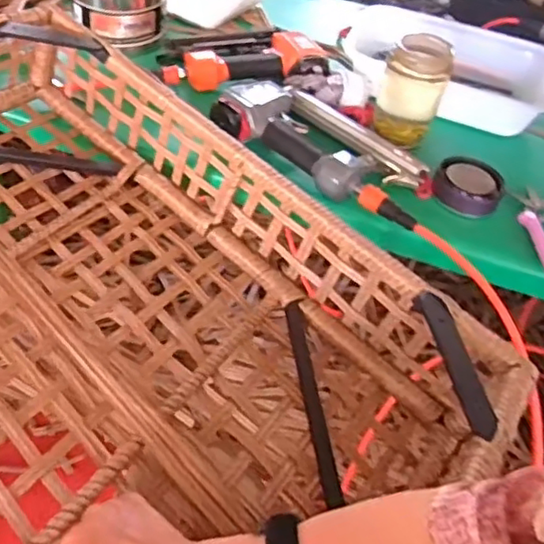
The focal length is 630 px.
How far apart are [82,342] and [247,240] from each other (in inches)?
9.01

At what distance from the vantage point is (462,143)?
0.921 m

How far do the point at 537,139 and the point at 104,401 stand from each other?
704mm

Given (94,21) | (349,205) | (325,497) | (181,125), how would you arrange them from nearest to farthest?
(325,497)
(181,125)
(349,205)
(94,21)

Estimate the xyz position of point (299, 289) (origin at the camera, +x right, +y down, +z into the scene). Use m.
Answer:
(0.026, 0.014, 0.716)

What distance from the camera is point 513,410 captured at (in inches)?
22.26

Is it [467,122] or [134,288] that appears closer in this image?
[134,288]

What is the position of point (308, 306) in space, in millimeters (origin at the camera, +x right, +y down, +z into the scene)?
(35, 31, 712)

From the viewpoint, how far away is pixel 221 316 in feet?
2.226

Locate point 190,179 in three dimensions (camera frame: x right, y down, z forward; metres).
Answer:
(-0.096, -0.108, 0.727)

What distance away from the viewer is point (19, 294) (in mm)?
598

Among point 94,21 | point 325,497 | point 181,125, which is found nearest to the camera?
point 325,497

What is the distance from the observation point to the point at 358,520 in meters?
0.435

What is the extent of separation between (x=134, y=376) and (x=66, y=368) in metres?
0.062

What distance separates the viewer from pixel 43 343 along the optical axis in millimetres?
580

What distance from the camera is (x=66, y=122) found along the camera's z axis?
0.776 metres

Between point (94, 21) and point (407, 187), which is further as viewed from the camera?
point (94, 21)

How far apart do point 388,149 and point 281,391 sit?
0.339m

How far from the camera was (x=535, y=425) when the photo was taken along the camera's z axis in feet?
2.365

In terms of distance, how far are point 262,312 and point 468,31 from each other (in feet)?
2.178

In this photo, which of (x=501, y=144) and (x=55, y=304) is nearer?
(x=55, y=304)

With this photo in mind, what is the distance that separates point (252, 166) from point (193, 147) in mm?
94

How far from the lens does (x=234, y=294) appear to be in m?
0.700
